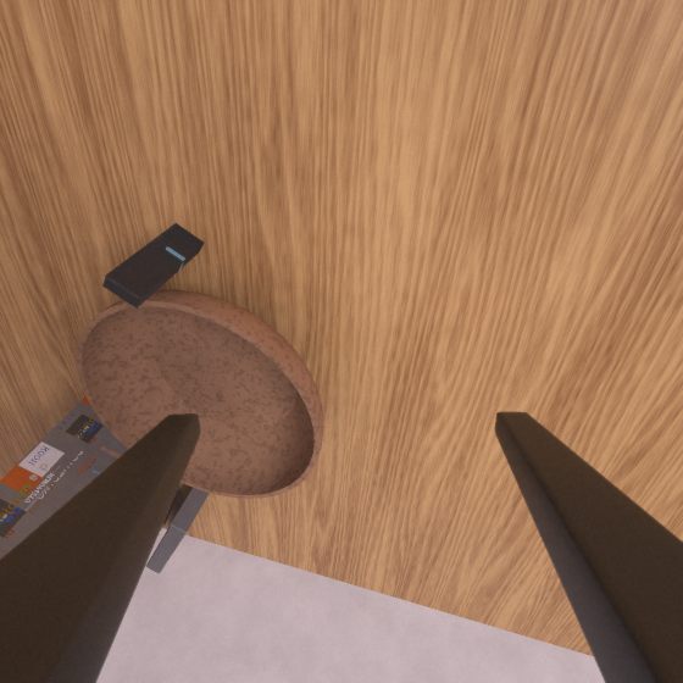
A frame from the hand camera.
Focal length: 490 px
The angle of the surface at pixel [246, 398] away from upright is 90°.
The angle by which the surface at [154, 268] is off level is 90°.
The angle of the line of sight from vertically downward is 39°.
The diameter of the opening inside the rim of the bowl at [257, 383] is 12 cm.
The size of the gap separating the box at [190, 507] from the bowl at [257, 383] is 5 cm.
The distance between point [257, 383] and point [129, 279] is 10 cm.
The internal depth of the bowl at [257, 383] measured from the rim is 3 cm.
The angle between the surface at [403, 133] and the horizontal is 0°.
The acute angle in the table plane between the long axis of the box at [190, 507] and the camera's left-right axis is 62°.
